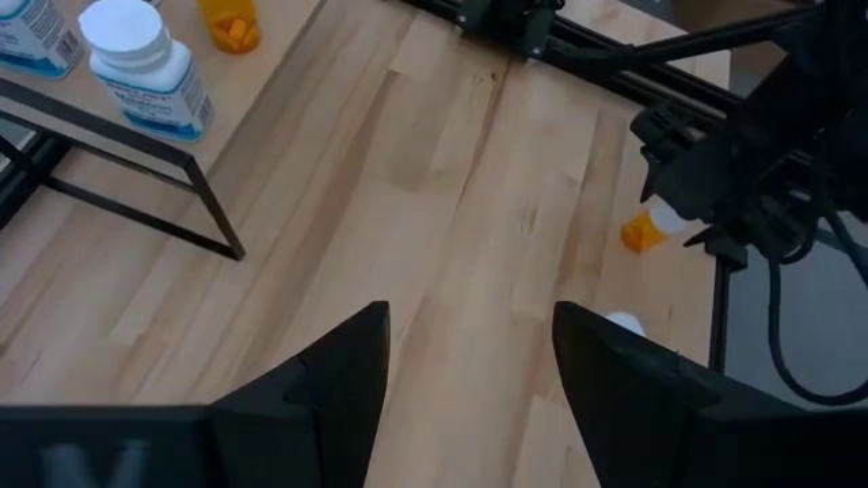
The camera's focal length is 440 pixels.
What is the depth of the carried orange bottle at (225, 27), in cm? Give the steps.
Actual span ≈ 3.5 cm
Edges: (208, 27), (258, 27)
Span in pixels = 258 − 208 = 50 px
Depth = focal length × actual span / span in pixels = 440 × 3.5 / 50 = 30.8 cm
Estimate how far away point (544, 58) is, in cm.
61.0
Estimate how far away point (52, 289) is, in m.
0.390
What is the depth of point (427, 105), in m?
0.546
